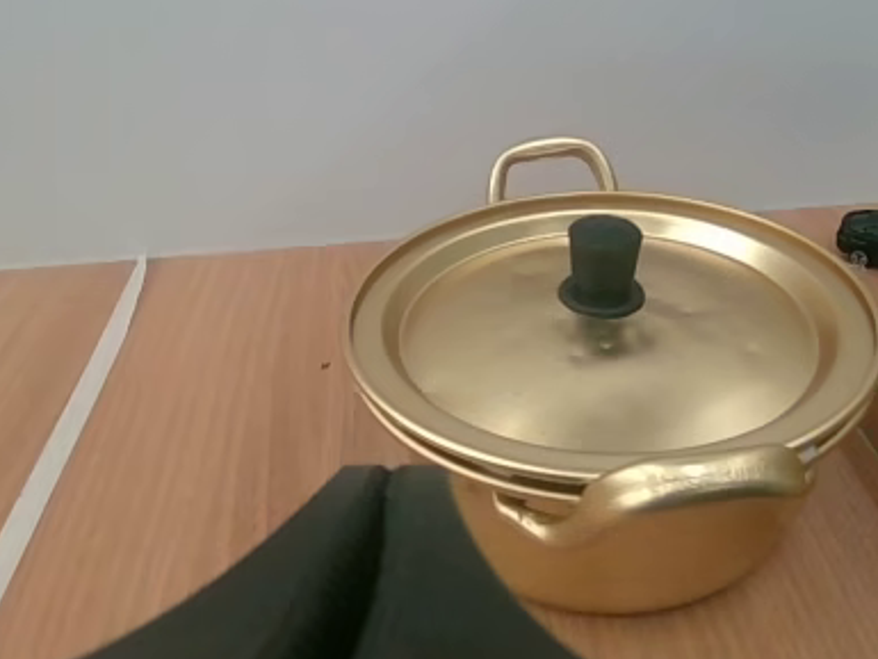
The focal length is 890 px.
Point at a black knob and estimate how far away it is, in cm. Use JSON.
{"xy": [600, 288], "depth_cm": 27.9}
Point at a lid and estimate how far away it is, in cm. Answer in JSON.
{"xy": [580, 334], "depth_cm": 27.4}
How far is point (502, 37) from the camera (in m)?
0.453
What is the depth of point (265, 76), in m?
0.453
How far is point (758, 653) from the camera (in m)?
0.261
